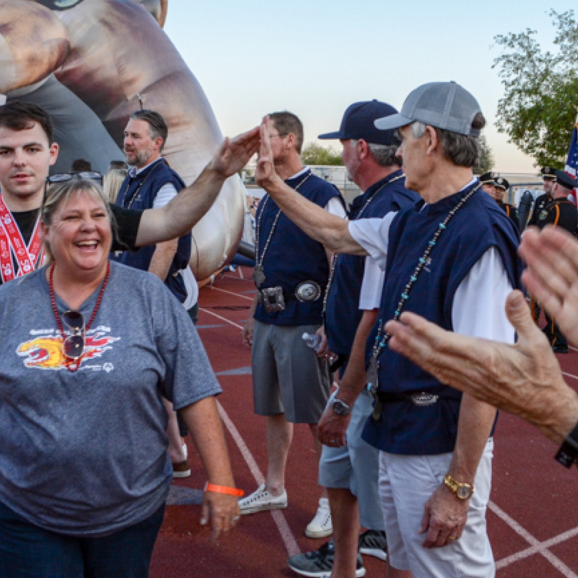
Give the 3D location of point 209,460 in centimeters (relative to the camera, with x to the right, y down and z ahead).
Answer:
(-25, 54, 218)

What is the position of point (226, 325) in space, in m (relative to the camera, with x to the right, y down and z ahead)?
(-0.98, 0.57, 10.64)

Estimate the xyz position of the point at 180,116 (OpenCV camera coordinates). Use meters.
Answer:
(-1.88, -2.99, 11.78)

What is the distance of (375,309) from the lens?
9.26ft

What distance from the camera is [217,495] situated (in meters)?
2.16

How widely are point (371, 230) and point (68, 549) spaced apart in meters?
1.57

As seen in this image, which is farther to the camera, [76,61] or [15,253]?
[76,61]

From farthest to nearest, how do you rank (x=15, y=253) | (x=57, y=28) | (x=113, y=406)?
1. (x=57, y=28)
2. (x=15, y=253)
3. (x=113, y=406)

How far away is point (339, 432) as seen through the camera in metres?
2.94

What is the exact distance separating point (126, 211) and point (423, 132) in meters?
1.18

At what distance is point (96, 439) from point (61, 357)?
262mm

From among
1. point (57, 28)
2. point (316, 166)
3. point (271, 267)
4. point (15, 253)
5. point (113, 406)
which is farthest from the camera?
point (316, 166)

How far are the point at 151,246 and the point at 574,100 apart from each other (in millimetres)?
30896

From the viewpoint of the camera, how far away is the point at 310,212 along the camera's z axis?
9.50 ft

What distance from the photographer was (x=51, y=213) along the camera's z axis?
226 cm

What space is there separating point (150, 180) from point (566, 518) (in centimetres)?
338

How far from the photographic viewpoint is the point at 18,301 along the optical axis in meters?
2.12

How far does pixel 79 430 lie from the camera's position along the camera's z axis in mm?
1990

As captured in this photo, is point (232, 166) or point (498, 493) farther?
point (498, 493)

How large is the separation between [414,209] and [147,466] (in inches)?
50.0

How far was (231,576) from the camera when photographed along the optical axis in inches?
139

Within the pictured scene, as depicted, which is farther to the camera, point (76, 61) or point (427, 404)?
point (76, 61)

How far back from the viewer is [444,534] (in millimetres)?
2096
